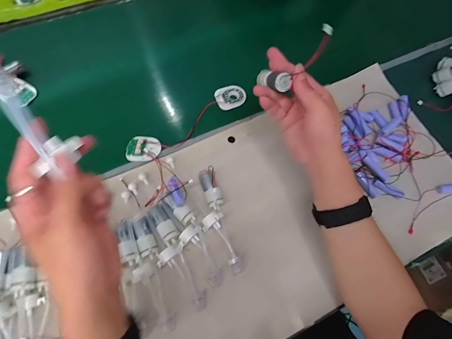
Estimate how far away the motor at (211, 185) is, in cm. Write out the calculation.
Endpoints: (204, 169), (218, 210)
Actual size: about 6.9 cm
Size in pixels = sqrt((218 - 204)^2 + (210 - 169)^2) = 43 px
Focal length: about 270 px
Depth = focal length * actual size / size in pixels = 270 * 6.9 / 43 = 43.3 cm
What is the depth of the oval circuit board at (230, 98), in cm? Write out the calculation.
Endpoints: (216, 102), (245, 91)
Actual size: about 6.0 cm
Size in pixels = sqrt((245 - 216)^2 + (102 - 91)^2) = 31 px
Depth = focal length * actual size / size in pixels = 270 * 6.0 / 31 = 52.3 cm
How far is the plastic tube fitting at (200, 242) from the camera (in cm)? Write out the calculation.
Endpoints: (185, 228), (221, 282)
Actual size: about 9.6 cm
Size in pixels = sqrt((221 - 185)^2 + (282 - 228)^2) = 65 px
Depth = focal length * actual size / size in pixels = 270 * 9.6 / 65 = 39.9 cm
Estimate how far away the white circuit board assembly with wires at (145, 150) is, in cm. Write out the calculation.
Endpoints: (125, 149), (161, 149)
Actual size: about 6.2 cm
Size in pixels = 161 - 125 = 36 px
Depth = focal length * actual size / size in pixels = 270 * 6.2 / 36 = 46.5 cm
